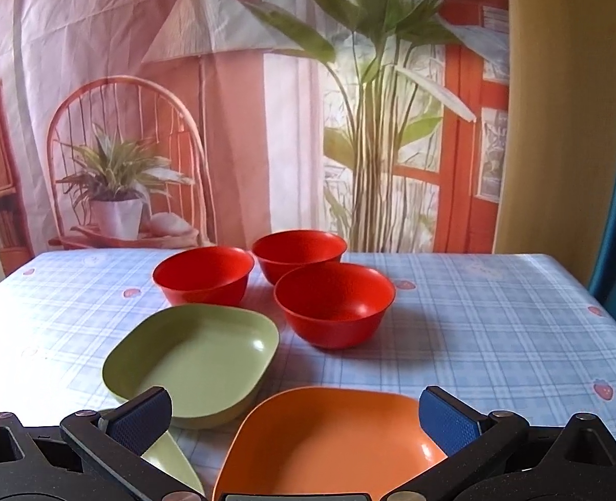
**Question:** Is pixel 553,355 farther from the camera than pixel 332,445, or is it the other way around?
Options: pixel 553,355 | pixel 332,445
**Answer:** pixel 553,355

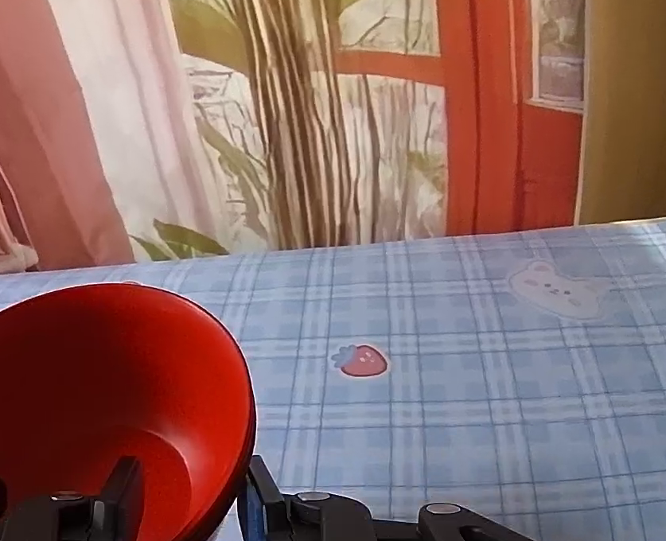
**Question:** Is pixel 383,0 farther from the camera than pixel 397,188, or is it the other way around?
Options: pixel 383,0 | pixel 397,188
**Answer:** pixel 397,188

